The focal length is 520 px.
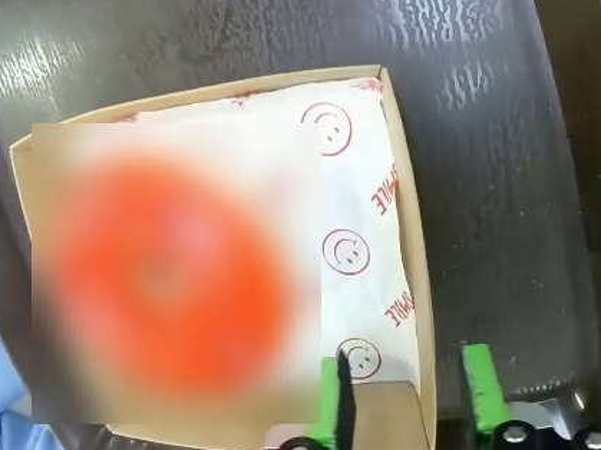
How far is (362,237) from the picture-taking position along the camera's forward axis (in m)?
0.155

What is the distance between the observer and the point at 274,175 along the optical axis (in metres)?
0.154

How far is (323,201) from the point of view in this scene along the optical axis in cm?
15.3

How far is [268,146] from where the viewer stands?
15.2 centimetres

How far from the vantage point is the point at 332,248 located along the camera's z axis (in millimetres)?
157

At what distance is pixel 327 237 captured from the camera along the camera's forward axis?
0.156 m

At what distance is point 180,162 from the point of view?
0.162 m

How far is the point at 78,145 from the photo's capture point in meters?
0.172
